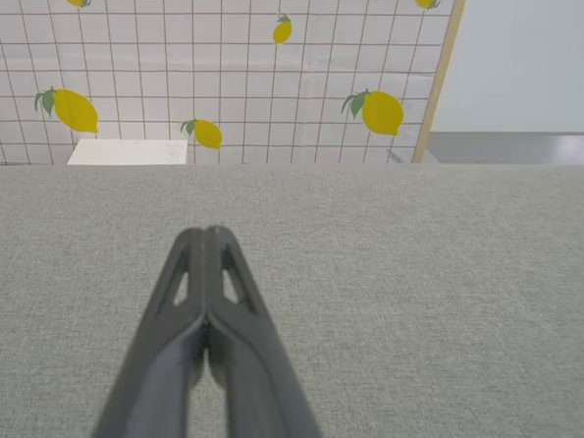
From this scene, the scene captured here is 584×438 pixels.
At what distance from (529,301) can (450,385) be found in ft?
0.30

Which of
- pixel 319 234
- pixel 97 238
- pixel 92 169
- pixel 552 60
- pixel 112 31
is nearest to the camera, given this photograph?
pixel 97 238

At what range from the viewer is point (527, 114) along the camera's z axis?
4.089ft

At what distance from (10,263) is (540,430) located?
310mm

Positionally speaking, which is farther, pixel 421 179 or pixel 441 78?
pixel 441 78

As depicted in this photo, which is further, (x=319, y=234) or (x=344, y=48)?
(x=344, y=48)

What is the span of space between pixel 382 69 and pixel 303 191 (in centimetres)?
60.2

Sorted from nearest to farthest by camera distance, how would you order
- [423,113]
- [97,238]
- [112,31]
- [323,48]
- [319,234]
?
1. [97,238]
2. [319,234]
3. [112,31]
4. [323,48]
5. [423,113]

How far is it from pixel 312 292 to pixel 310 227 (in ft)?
0.23

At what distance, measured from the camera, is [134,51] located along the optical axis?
0.83 metres

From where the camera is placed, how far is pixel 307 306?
28.9 centimetres

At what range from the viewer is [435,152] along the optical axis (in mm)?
1262

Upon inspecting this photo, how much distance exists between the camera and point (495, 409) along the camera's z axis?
0.820ft

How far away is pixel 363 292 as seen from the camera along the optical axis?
0.30 meters

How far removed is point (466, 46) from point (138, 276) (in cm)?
102.3

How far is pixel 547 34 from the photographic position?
113.4 centimetres

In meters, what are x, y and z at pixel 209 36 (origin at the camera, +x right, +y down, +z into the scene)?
(-0.146, -0.327, 0.839)

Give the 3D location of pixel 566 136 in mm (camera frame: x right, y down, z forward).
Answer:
(654, -203, 1305)

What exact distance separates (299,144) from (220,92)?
19.8 cm

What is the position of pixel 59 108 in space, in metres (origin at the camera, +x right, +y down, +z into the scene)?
(-0.451, -0.219, 0.864)

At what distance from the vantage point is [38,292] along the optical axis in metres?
0.27

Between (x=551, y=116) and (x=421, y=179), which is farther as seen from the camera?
(x=551, y=116)

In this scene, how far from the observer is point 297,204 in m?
0.39
